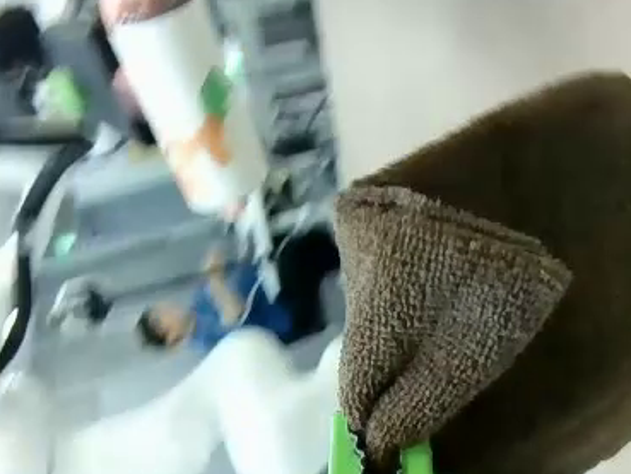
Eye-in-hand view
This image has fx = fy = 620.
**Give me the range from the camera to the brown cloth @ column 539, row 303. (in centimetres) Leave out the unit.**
12.0

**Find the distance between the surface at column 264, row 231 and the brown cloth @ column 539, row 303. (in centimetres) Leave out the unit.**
221.6

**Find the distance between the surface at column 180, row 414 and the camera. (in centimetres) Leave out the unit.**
71.2

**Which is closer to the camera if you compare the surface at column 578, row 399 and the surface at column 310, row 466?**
surface at column 578, row 399

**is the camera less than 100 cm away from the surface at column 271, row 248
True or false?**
False.

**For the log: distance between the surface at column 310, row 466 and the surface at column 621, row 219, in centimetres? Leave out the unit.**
58.8

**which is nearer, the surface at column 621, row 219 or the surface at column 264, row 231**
surface at column 621, row 219

